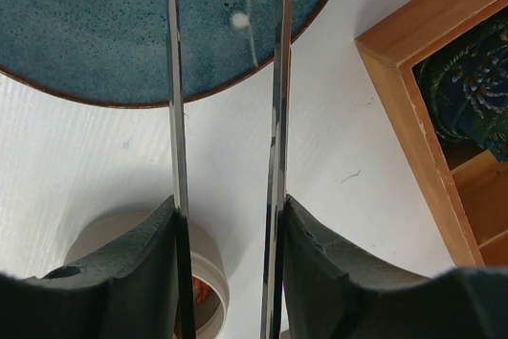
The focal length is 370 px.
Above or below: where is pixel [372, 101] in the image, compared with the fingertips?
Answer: In the image, pixel [372, 101] is above the fingertips.
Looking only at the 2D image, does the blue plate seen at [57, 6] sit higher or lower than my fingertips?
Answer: In the 2D image, the blue plate seen at [57, 6] appears higher than the fingertips.
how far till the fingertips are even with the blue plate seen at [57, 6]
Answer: 85 mm or so.
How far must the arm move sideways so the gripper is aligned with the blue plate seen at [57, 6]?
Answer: Best guess: 82 mm left.
